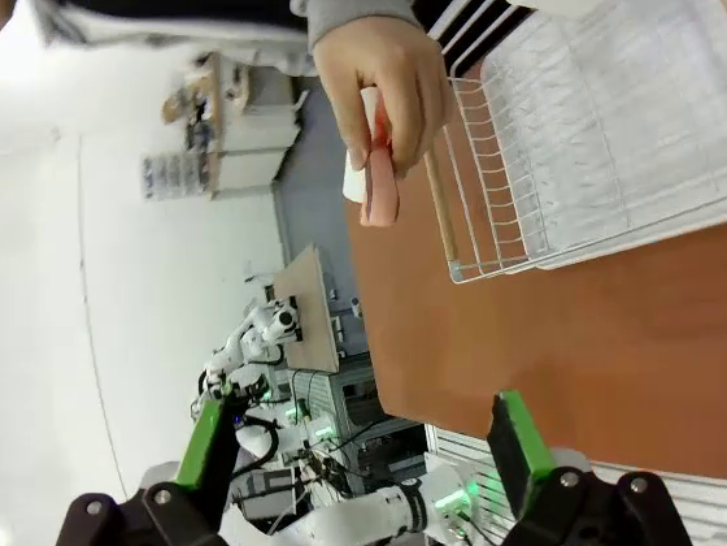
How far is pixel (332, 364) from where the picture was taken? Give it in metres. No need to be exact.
around 2.11 m
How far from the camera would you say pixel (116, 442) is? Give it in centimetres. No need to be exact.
around 463 cm
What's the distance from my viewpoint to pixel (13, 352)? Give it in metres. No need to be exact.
around 4.30 m
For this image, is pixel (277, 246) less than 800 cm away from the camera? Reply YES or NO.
YES
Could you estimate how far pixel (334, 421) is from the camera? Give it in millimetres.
around 2089 mm
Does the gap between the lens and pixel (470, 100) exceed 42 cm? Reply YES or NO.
YES
